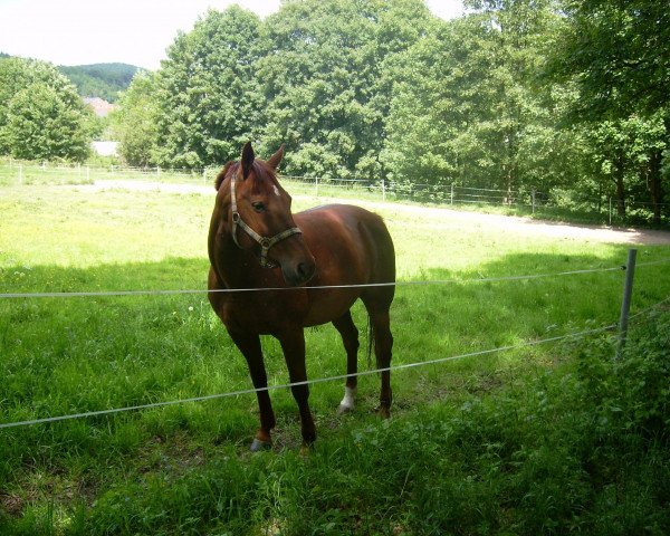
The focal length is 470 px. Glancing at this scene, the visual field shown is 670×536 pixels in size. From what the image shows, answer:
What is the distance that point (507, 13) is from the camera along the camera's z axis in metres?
26.1

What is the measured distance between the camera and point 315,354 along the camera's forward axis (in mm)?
5617

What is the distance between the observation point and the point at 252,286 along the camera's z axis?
3.38 meters

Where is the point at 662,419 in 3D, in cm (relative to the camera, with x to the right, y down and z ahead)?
(226, 104, 325)

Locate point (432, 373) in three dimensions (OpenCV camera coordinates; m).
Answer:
(1.09, 1.18, 5.30)

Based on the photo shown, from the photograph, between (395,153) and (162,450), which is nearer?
(162,450)

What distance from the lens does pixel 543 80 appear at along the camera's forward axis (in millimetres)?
10172

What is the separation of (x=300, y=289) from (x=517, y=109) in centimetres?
2723

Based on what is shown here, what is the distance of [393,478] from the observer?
119 inches

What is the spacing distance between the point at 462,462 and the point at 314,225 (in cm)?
221

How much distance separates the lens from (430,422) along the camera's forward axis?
149 inches

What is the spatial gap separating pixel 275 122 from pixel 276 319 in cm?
4298

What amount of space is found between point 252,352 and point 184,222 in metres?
13.8

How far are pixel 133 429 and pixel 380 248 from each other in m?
2.72

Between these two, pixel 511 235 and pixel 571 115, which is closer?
pixel 571 115

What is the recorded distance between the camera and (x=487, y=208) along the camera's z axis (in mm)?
27234

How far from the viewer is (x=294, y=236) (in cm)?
308

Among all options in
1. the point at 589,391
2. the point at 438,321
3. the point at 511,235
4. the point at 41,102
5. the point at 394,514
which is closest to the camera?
the point at 394,514

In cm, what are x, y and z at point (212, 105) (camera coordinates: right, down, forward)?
(-1197, -1591, 4628)

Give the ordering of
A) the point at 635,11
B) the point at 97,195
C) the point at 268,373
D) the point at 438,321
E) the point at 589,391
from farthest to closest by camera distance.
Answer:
1. the point at 97,195
2. the point at 635,11
3. the point at 438,321
4. the point at 268,373
5. the point at 589,391

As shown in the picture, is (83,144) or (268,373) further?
(83,144)

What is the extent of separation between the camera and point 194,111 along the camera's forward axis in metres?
47.4

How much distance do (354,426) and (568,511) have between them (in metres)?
1.84
